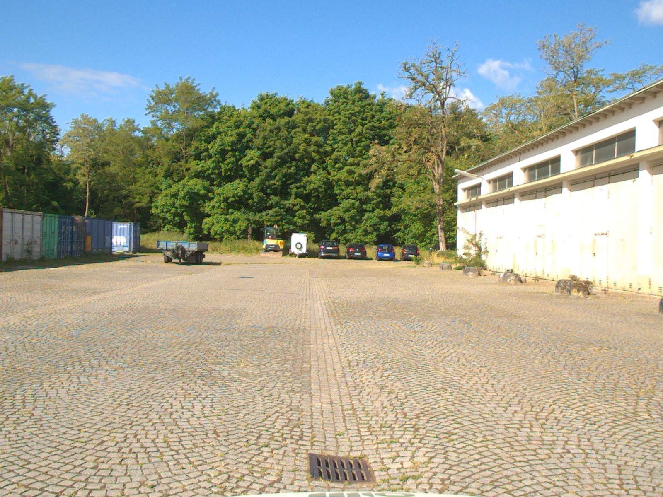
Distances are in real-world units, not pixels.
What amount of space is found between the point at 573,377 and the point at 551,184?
20792 mm

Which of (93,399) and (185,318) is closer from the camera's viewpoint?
(93,399)

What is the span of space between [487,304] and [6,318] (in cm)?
1074

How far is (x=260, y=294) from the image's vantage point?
19.1 m

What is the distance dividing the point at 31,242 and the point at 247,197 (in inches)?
1458

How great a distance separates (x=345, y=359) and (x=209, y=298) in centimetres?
889

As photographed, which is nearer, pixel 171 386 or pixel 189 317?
pixel 171 386

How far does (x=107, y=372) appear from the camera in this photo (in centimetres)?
755

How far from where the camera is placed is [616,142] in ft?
71.4

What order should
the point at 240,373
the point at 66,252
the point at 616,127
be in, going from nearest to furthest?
the point at 240,373 < the point at 616,127 < the point at 66,252

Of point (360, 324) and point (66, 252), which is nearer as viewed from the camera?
point (360, 324)

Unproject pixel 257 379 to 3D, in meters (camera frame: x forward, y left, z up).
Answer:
(7.52, 0.83, -1.41)

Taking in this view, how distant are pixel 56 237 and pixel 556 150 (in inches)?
1088

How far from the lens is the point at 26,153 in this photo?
211ft

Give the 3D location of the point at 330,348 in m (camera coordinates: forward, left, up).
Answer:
(9.99, 0.02, -1.43)

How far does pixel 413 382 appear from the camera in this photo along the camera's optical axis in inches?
291

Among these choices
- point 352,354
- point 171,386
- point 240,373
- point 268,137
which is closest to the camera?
point 171,386

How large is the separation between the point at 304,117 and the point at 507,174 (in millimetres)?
44399

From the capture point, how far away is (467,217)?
137 ft

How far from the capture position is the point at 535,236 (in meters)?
29.3

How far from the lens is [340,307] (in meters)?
16.1

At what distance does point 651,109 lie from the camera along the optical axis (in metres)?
19.3

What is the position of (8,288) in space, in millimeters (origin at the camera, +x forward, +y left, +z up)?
(19165, 9276, -1087)
